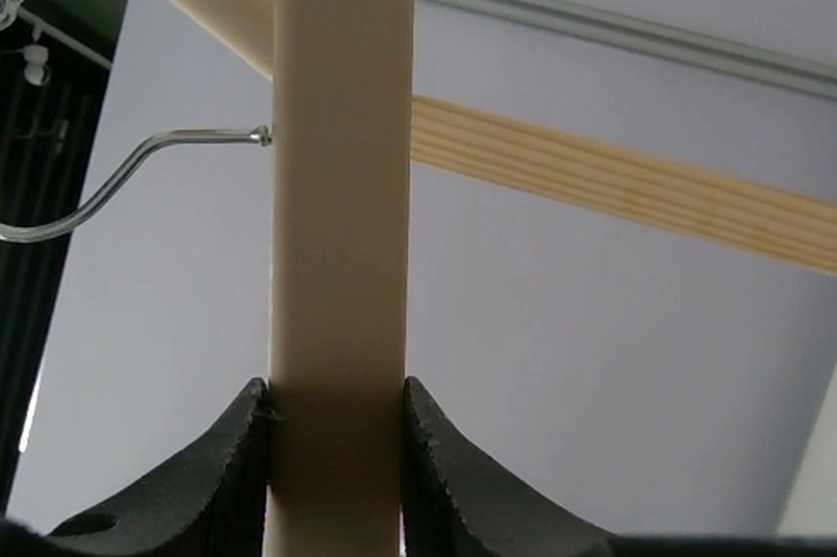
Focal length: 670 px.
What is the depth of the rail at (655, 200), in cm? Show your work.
True span: about 4.4 cm
Opposite edges: (649, 224), (666, 161)
Span in pixels = sqrt((666 - 649)^2 + (224 - 161)^2) = 65 px
Distance = focal length * true span / span in pixels = 670 * 4.4 / 65 = 45.4 cm
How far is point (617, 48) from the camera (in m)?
0.779
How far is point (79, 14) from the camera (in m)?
2.167
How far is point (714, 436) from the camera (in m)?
0.808
